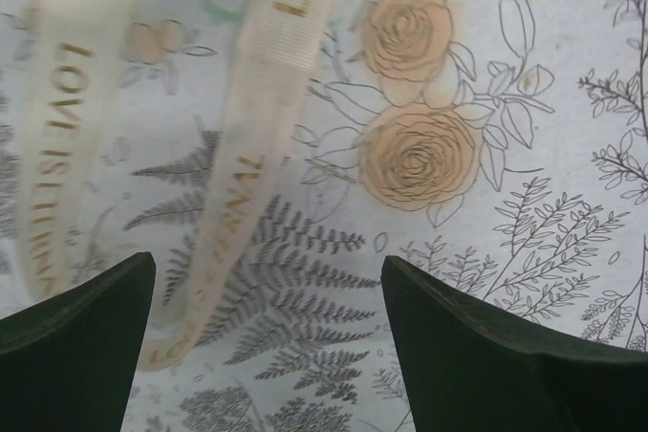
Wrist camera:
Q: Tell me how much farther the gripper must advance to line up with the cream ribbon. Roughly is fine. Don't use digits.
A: five centimetres
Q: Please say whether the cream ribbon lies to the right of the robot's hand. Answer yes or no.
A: no
